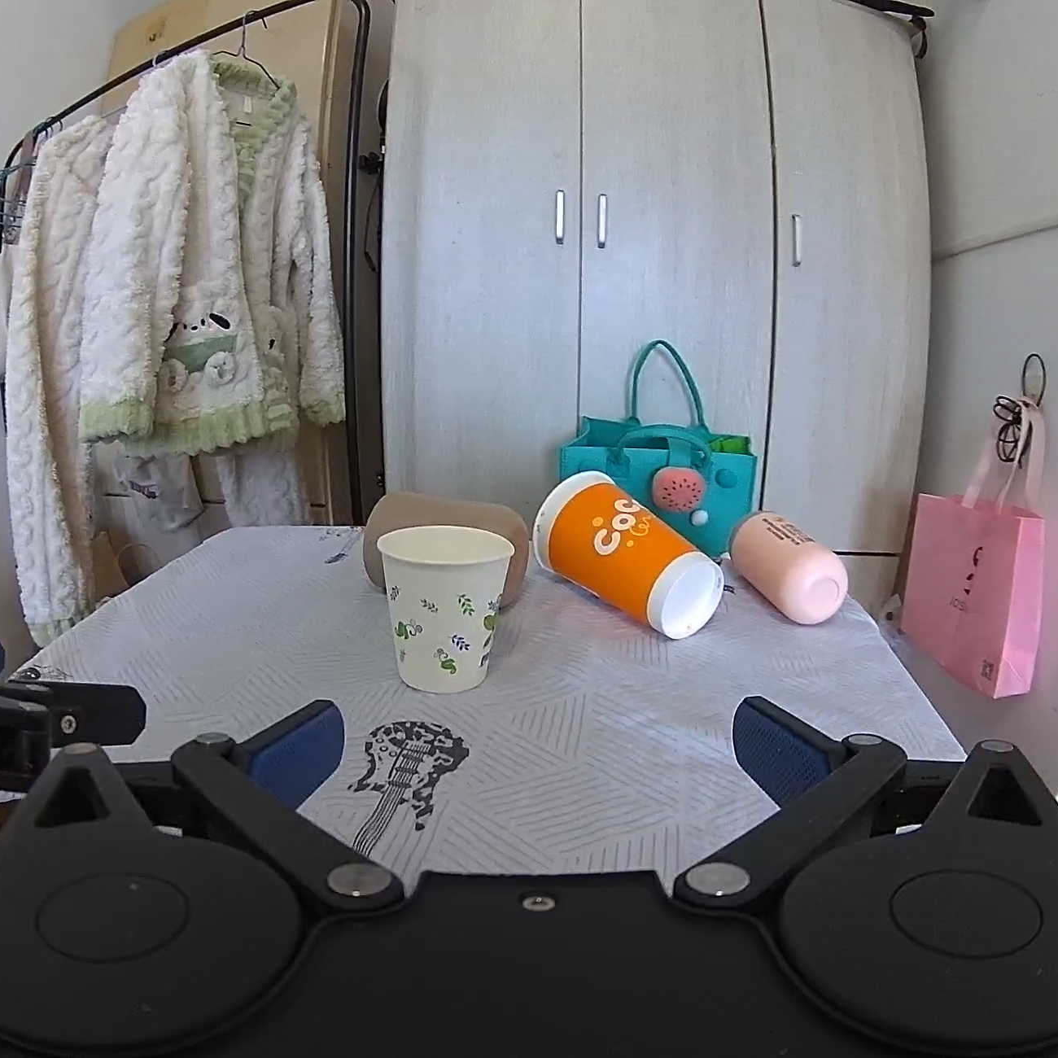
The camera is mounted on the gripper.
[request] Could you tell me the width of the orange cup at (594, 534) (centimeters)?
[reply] roughly 6.8cm
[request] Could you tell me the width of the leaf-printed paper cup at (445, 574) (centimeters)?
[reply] roughly 5.8cm
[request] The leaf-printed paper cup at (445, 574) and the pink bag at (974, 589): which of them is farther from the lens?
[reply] the pink bag
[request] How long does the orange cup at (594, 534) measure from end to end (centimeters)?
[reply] roughly 15.1cm
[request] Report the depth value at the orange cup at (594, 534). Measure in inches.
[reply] roughly 16.8in
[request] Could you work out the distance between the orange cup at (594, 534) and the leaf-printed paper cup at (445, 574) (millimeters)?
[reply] roughly 156mm
